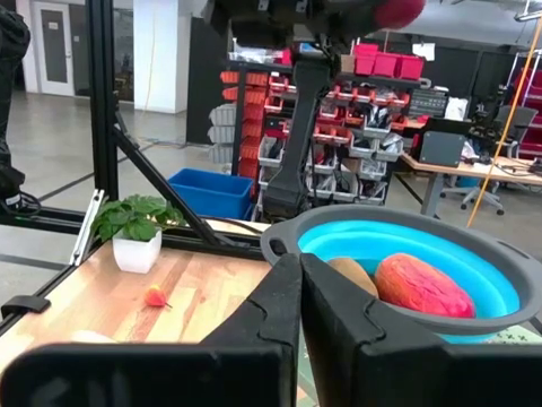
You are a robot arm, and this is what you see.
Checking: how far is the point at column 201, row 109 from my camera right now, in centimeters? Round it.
412 centimeters
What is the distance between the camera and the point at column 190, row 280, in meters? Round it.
0.64 meters
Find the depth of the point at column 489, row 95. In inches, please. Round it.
151 inches
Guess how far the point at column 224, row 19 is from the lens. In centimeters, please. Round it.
41 centimeters
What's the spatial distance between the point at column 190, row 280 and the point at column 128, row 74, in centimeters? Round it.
524 centimeters
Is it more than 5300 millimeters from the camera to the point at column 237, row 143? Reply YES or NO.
NO
